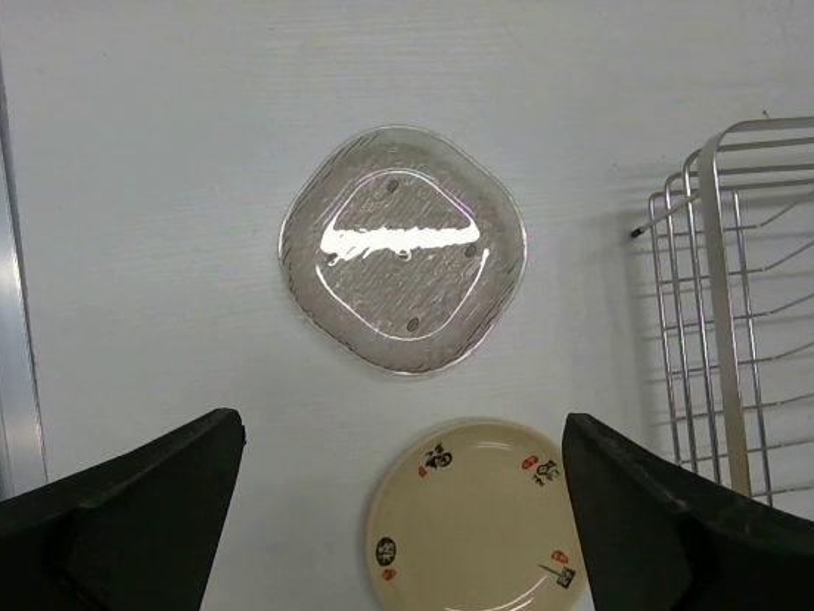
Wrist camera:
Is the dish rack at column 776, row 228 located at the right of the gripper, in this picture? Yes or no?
yes

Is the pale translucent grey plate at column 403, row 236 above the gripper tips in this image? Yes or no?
Yes.

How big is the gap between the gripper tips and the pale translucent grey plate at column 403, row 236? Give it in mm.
Something like 246 mm.

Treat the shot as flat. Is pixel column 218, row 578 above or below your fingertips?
Pixel column 218, row 578 appears below the fingertips in the shot.

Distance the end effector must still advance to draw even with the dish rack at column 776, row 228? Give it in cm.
Still 25.7 cm.

